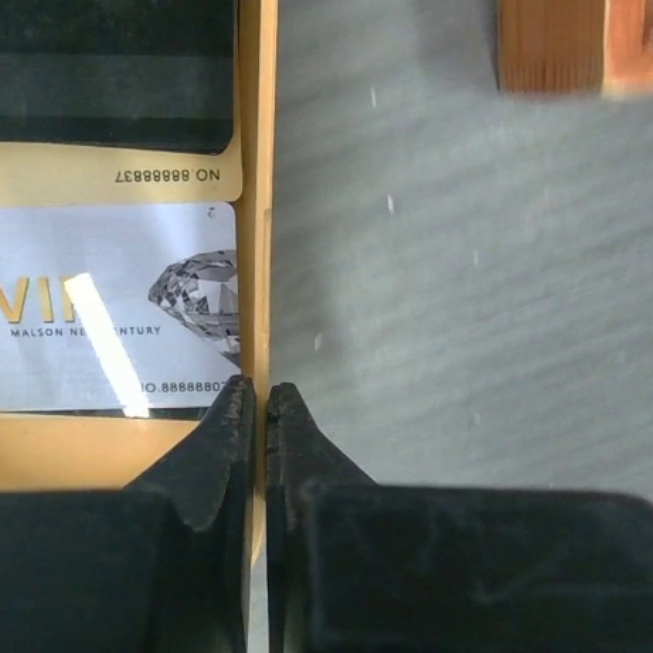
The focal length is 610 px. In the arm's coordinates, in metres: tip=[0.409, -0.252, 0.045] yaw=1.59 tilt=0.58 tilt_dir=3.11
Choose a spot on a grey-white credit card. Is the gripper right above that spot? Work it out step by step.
Grey-white credit card: pixel (70, 302)
Where the gripper would land: (256, 357)
Offset right in the image ≈ -0.048 m
Offset up in the image ≈ 0.019 m
Image right, in the arm's axes = (cos(yaw), sin(yaw)) = (cos(1.59), sin(1.59)) = (-0.019, 1.000)
Image up, in the arm's axes = (-sin(yaw), cos(yaw)) = (-1.000, -0.019)
Move = offset right * image right + offset up * image up = -0.048 * (-0.019, 1.000) + 0.019 * (-1.000, -0.019) = (-0.018, -0.048) m
Goal = tip + move = (0.409, -0.252) + (-0.018, -0.048) = (0.391, -0.300) m
Length of the move = sqrt((-0.018)^2 + (-0.048)^2) = 0.051 m
Lined up (within 0.02 m)? 0.051 >= 0.02, so no
